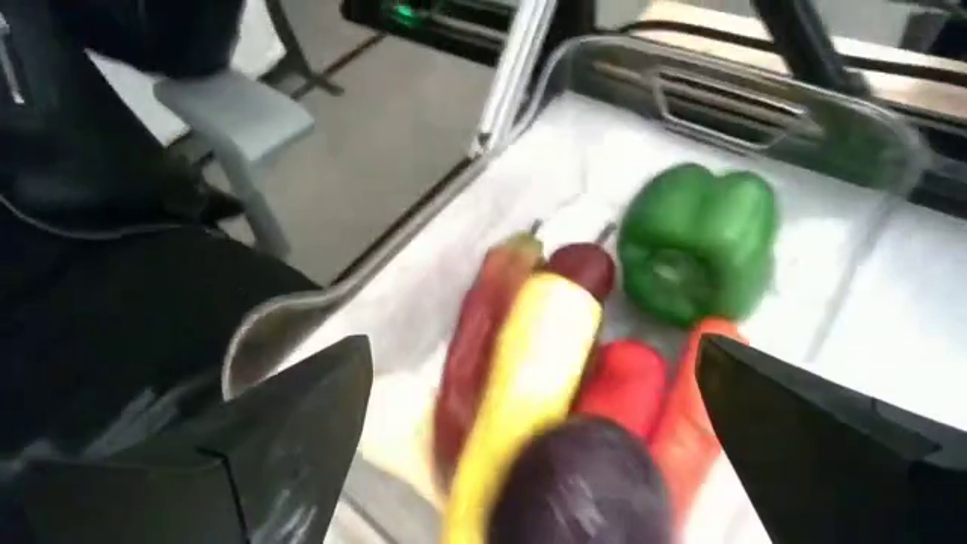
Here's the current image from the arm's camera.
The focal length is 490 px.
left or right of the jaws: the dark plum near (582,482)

It's right for the dark plum near (582,482).

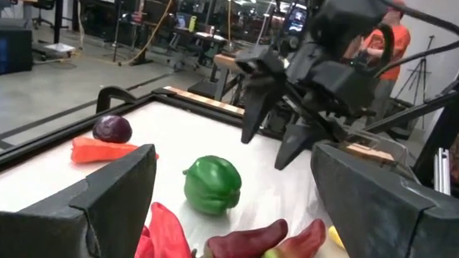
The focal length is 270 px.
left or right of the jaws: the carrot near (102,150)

It's left for the carrot near (102,150).

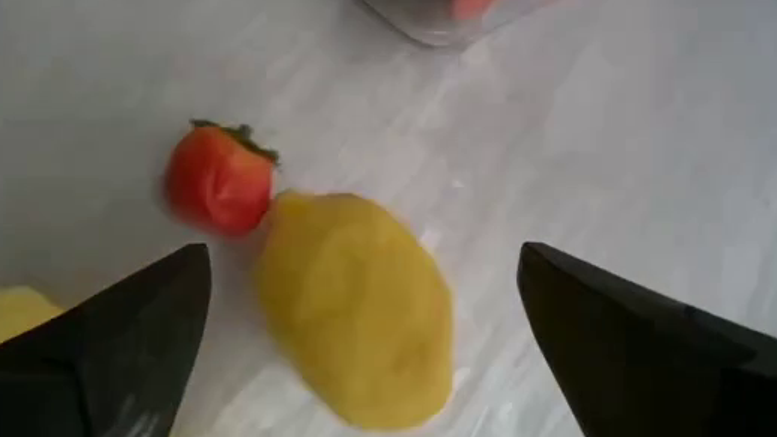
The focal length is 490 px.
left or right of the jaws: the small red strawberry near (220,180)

It's left for the small red strawberry near (220,180).

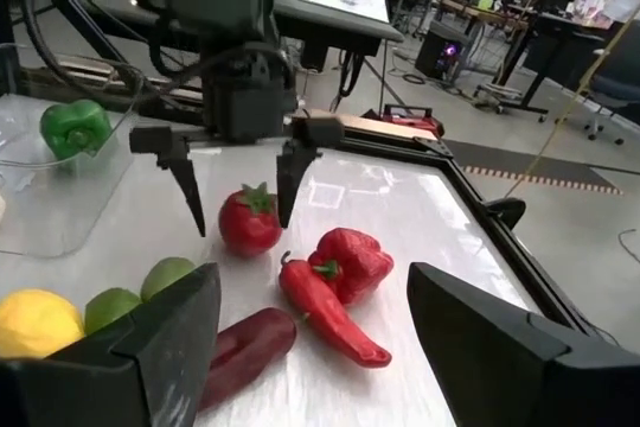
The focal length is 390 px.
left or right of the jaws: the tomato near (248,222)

It's left for the tomato near (248,222).

